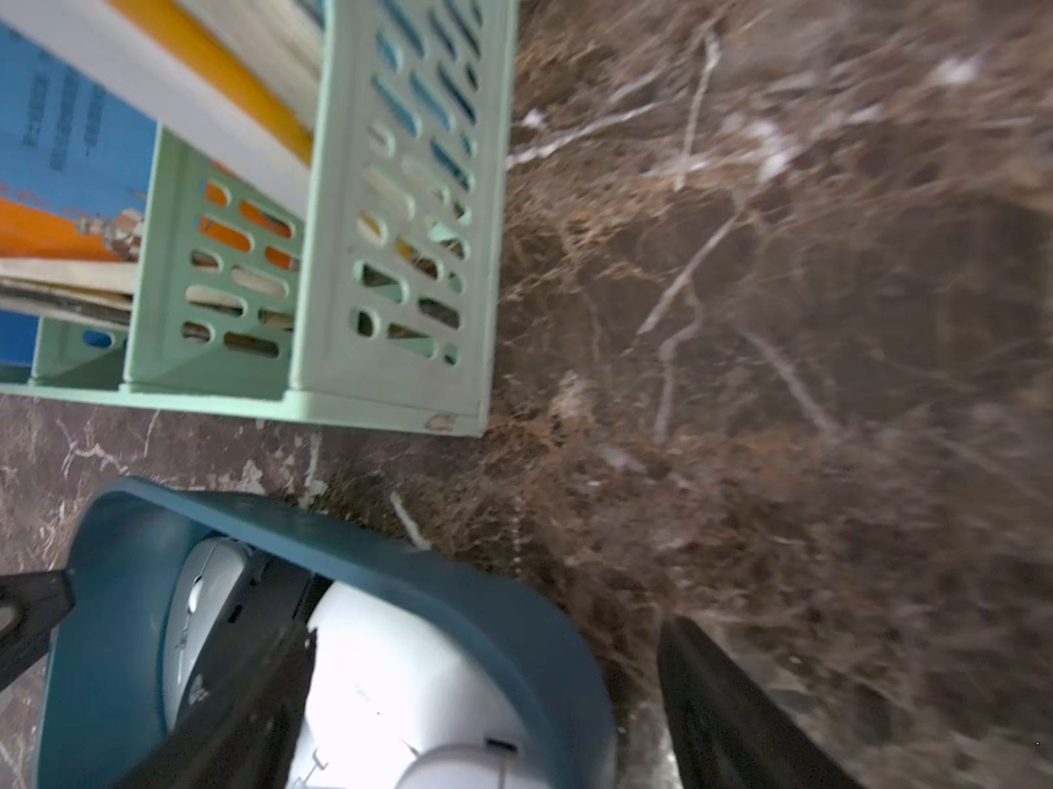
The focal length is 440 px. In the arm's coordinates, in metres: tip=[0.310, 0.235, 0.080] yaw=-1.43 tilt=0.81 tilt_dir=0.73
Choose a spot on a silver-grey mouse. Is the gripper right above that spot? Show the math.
Silver-grey mouse: pixel (213, 571)
Going straight down, the gripper lands at: (489, 642)
Gap right in the picture ≈ -0.172 m
Gap up in the picture ≈ -0.008 m (measured parallel to the ground, though from here the point appears above the landing spot)
Picture right, in the arm's axes = (cos(yaw), sin(yaw)) = (cos(-1.43), sin(-1.43)) = (0.140, -0.990)
Picture up, in the arm's axes = (-sin(yaw), cos(yaw)) = (0.990, 0.140)
Move = gap right * picture right + gap up * picture up = -0.172 * (0.140, -0.990) + (-0.008) * (0.990, 0.140) = (-0.032, 0.169) m
Goal = tip + move = (0.310, 0.235) + (-0.032, 0.169) = (0.278, 0.404) m
Length of the move = sqrt((-0.032)^2 + 0.169^2) = 0.172 m
Lined up (within 0.02 m)? 0.172 >= 0.02, so no
